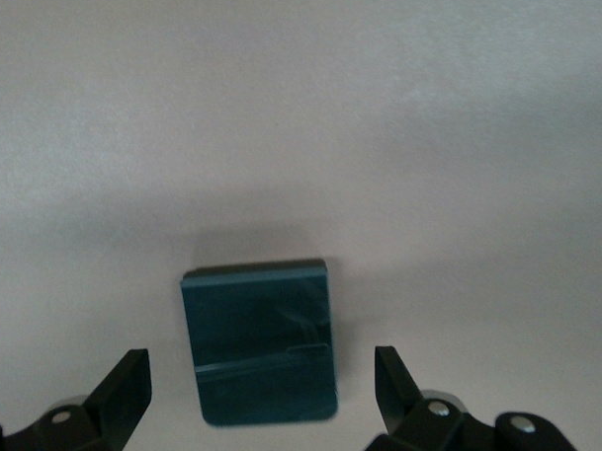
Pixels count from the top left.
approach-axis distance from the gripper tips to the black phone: 1.7 cm
